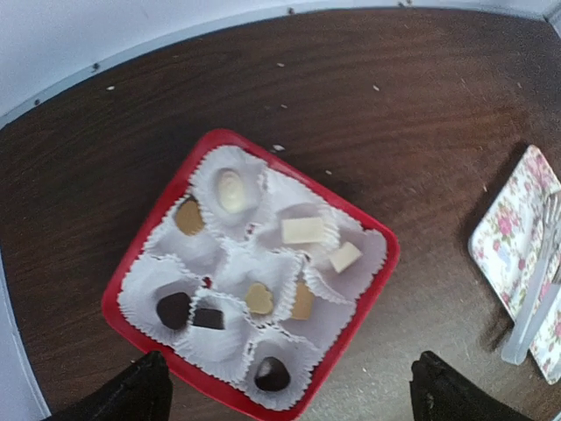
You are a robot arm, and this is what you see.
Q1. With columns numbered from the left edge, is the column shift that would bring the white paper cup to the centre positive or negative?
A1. positive

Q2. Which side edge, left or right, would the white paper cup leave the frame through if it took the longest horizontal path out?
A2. right

